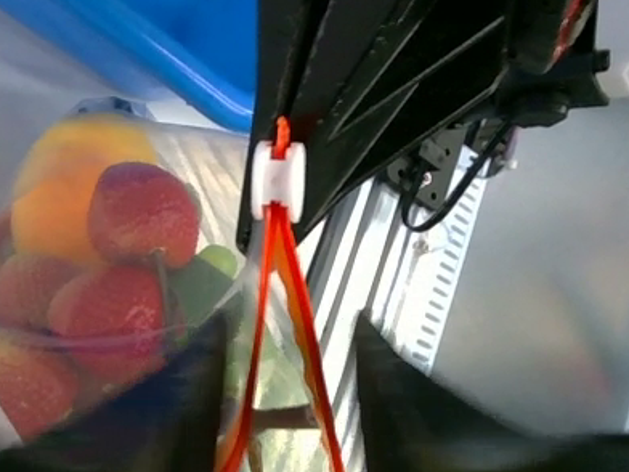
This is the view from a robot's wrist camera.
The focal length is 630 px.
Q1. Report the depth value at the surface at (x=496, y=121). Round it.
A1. about 22 in

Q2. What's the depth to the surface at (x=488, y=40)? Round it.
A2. about 6 in

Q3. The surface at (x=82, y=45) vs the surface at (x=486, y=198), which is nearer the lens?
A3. the surface at (x=82, y=45)

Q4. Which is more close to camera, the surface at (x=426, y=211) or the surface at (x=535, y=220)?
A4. the surface at (x=426, y=211)

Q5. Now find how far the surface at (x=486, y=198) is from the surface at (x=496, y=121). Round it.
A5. about 3 in

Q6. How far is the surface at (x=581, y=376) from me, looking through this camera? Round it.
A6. about 26 in

